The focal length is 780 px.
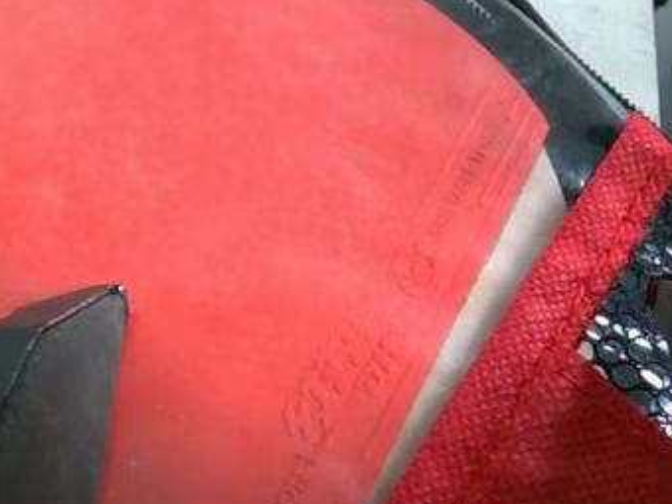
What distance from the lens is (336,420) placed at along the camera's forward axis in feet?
0.35

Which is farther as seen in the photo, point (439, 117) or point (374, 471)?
point (439, 117)

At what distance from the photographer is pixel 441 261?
11.8cm

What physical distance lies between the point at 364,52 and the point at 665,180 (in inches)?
2.10

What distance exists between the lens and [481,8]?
5.44 inches

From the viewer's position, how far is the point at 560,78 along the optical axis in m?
0.13

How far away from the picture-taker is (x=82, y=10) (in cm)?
12.6

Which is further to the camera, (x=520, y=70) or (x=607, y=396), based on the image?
(x=520, y=70)

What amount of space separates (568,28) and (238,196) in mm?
94

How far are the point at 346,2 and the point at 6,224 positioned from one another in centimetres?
7.0

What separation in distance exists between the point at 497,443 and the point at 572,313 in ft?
0.07

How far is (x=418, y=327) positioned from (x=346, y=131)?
3.4cm

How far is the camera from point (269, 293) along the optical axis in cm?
11.2

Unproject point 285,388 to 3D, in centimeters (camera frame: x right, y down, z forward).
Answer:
(-0.7, 1.9, 10.6)

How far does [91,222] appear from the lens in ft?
0.37

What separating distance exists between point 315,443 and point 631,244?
5.6 centimetres

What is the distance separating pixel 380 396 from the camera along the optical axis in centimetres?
10.8

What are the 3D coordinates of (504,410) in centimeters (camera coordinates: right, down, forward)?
(2.3, 2.2, 10.5)

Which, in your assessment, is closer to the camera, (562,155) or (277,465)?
(277,465)

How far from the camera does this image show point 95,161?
11.6cm

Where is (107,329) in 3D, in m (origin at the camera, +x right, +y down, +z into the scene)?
(-0.029, 0.010, 0.098)
